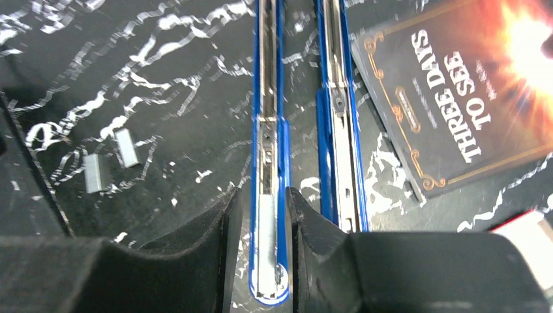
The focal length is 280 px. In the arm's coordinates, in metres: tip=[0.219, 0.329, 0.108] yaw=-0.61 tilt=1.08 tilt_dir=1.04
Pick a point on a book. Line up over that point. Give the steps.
Book: pixel (454, 62)
Going straight down, the gripper lands at: (277, 199)
Gap right in the picture ≈ 0.145 m
Gap up in the picture ≈ 0.110 m
Picture right, in the arm's axes = (cos(yaw), sin(yaw)) = (cos(-0.61), sin(-0.61)) = (0.820, -0.573)
Picture up, in the arm's axes = (-sin(yaw), cos(yaw)) = (0.573, 0.820)
Move = gap right × picture right + gap up × picture up = 0.145 × (0.820, -0.573) + 0.110 × (0.573, 0.820) = (0.182, 0.007) m
Goal = tip + move = (0.219, 0.329) + (0.182, 0.007) = (0.401, 0.336) m
Distance to move = √(0.182² + 0.007²) = 0.182 m
Already lined up (within 0.02 m)? 0.182 ≥ 0.02, so no
